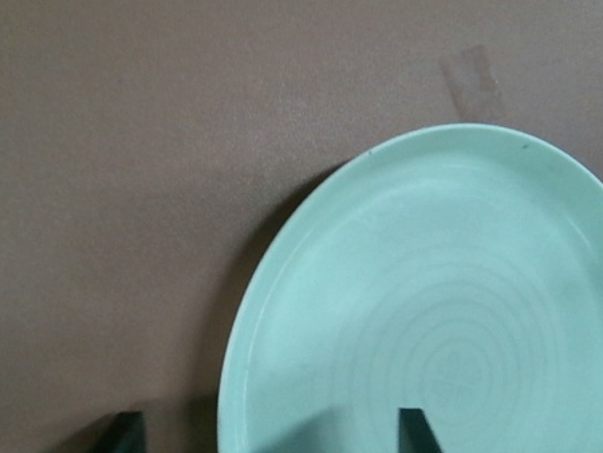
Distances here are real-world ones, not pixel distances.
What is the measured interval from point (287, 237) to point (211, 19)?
73mm

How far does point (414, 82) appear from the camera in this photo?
0.623 ft

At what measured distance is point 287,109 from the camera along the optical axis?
0.17m

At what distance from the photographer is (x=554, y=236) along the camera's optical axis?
0.675 feet

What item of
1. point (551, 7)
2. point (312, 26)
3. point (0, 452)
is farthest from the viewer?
point (551, 7)

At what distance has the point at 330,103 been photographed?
0.582 feet

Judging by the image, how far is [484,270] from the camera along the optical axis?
0.19 metres

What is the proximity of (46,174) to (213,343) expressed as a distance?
6.9cm

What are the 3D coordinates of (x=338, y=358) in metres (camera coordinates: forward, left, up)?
(0.171, -0.012, -0.044)

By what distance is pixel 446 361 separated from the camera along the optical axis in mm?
186

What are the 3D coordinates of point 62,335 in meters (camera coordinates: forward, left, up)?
(0.145, 0.067, -0.031)

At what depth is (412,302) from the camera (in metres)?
0.18

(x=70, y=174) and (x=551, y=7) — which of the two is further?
(x=551, y=7)

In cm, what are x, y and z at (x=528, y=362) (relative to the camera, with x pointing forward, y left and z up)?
(19.8, -8.8, -5.3)

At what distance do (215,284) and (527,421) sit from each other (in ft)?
0.43

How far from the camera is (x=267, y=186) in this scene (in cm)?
16.8

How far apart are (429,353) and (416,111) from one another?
0.09 metres

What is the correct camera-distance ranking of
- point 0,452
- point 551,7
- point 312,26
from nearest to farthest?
1. point 0,452
2. point 312,26
3. point 551,7

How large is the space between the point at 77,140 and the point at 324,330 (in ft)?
0.31

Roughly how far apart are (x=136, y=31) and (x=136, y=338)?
3.61 inches

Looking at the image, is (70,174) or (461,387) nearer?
(70,174)

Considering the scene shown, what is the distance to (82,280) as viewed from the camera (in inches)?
5.81

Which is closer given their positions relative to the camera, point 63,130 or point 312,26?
point 63,130
